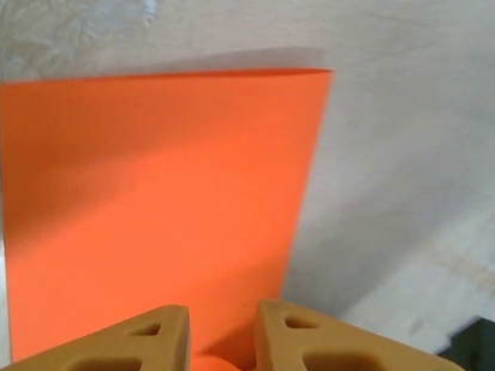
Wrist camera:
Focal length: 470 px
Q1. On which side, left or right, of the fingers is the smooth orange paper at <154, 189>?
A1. left

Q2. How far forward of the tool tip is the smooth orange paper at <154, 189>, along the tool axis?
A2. 35 millimeters

